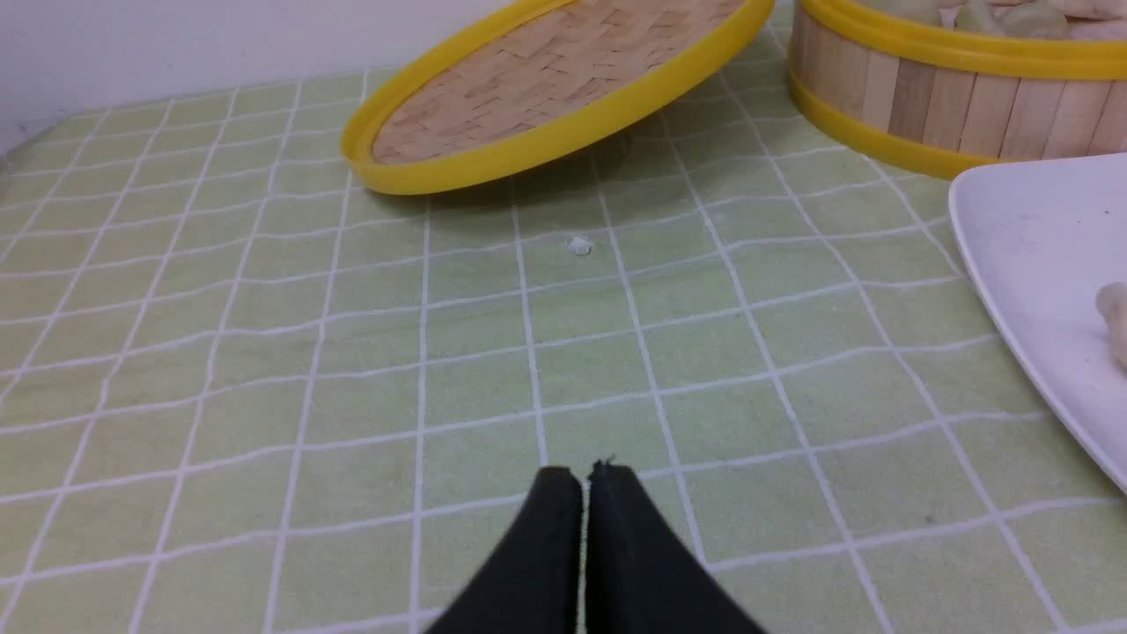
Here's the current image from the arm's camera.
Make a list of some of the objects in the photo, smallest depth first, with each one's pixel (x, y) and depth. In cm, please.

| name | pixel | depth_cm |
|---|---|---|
| white plate | [1038, 241] | 34.6 |
| yellow bamboo steamer basket | [935, 101] | 38.2 |
| yellow bamboo steamer basket | [530, 84] | 49.8 |

